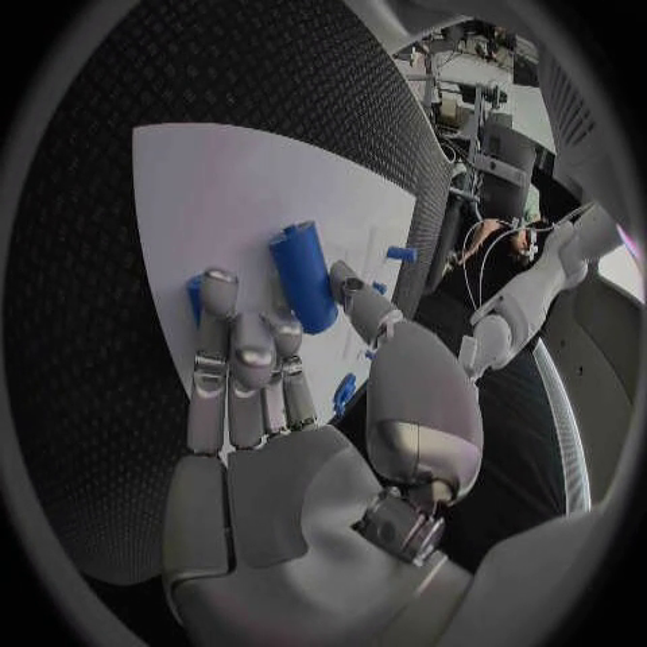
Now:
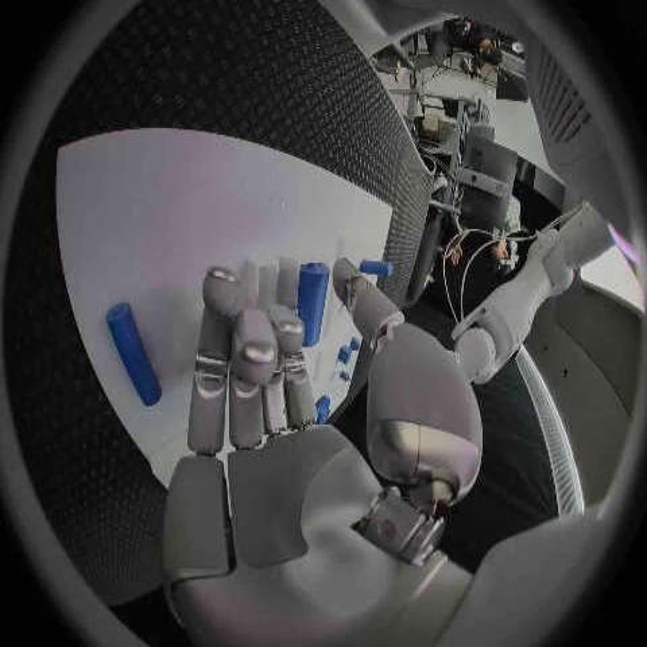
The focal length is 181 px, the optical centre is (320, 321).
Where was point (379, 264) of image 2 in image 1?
[404, 251]
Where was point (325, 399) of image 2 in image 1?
[351, 377]
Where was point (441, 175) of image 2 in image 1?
[460, 162]
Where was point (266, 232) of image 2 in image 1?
[311, 219]
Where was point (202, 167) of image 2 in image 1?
[261, 161]
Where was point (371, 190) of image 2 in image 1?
[394, 179]
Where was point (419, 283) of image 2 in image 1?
[439, 270]
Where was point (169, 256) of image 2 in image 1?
[232, 237]
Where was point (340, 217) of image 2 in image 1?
[370, 206]
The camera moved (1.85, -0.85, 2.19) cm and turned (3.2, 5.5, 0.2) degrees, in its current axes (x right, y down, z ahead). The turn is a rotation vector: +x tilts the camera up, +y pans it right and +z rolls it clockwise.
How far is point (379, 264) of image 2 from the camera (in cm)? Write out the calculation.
Same point in image 1: (404, 251)
Lens distortion: too large to triangulate
Depth by eye ≈ 22.2 cm
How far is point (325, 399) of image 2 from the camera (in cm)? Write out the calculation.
Same point in image 1: (351, 377)
Lens distortion: too large to triangulate
Depth by eye ≈ 32.4 cm
